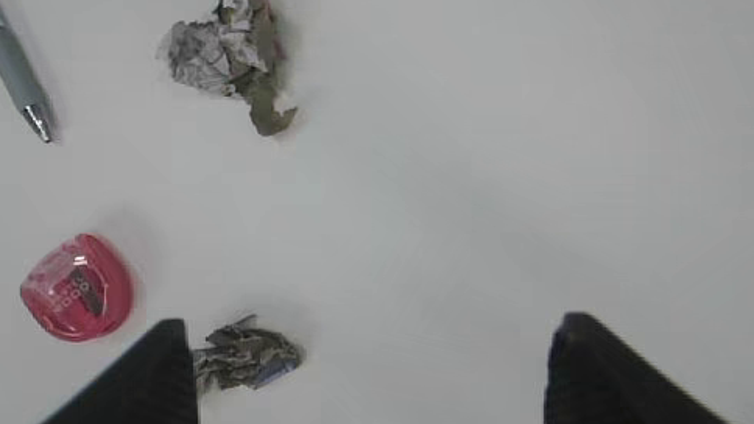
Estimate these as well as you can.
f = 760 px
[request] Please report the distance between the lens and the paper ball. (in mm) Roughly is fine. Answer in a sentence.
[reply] The estimated depth of the paper ball from the camera is 303 millimetres.
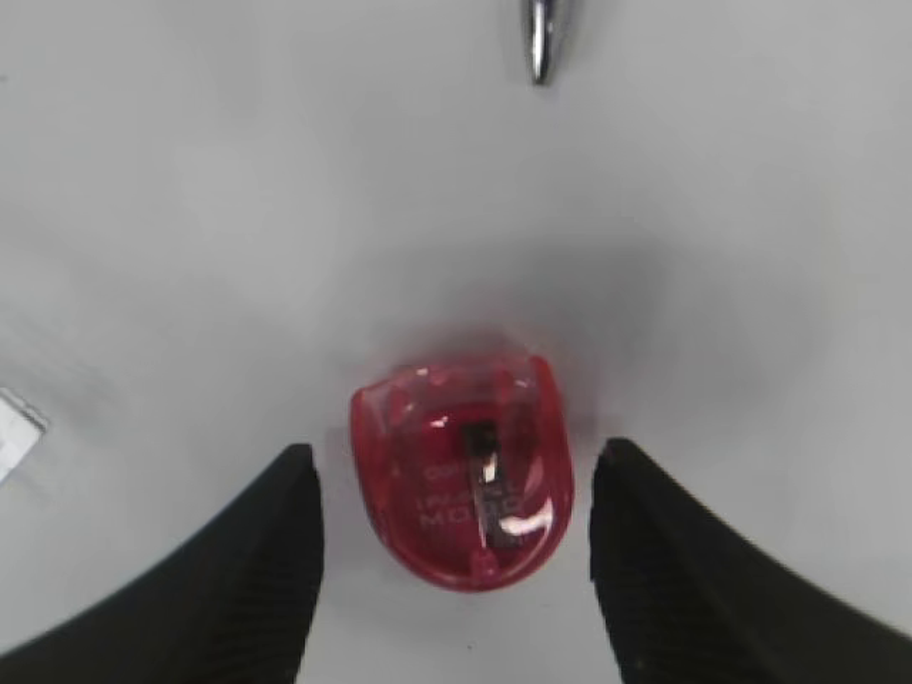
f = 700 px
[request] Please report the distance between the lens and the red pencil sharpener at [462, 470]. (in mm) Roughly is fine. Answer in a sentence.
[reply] The estimated depth of the red pencil sharpener at [462, 470] from the camera is 119 millimetres.
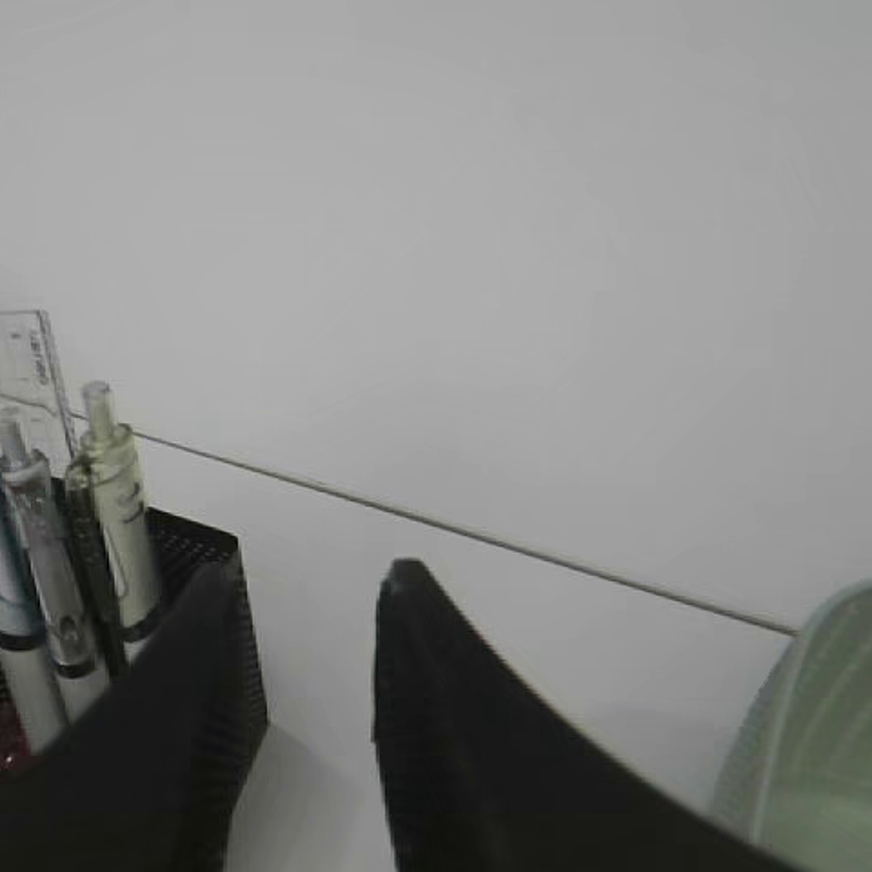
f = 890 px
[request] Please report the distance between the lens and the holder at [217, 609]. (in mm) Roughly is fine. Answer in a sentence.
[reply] The estimated depth of the holder at [217, 609] from the camera is 99 millimetres.
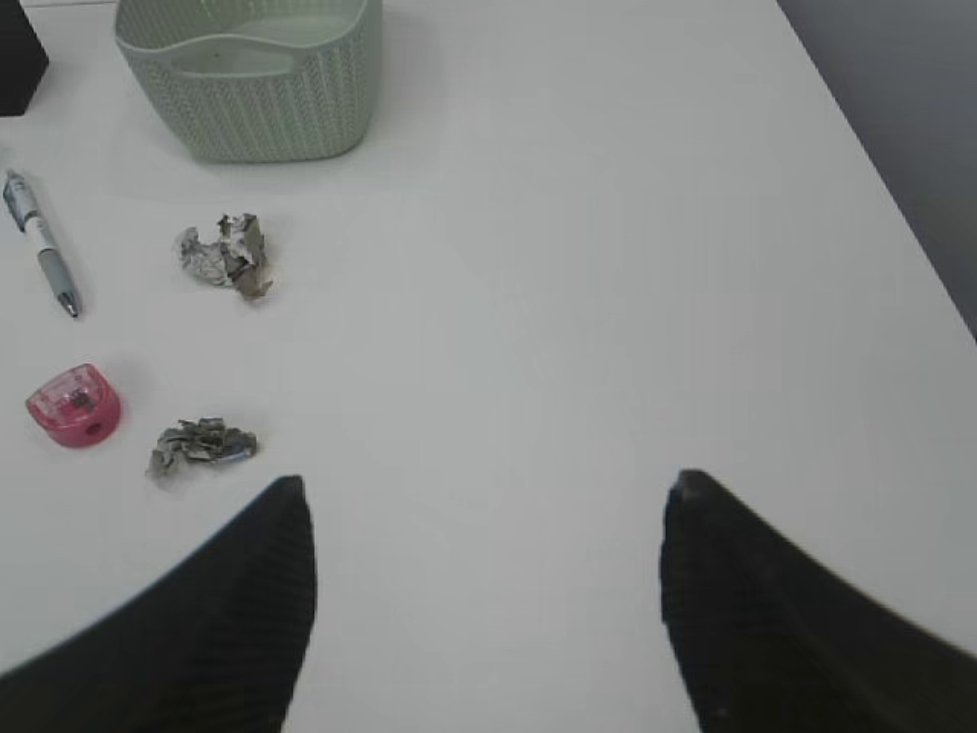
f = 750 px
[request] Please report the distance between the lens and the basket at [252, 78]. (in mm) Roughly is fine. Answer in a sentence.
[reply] The estimated depth of the basket from the camera is 439 millimetres.
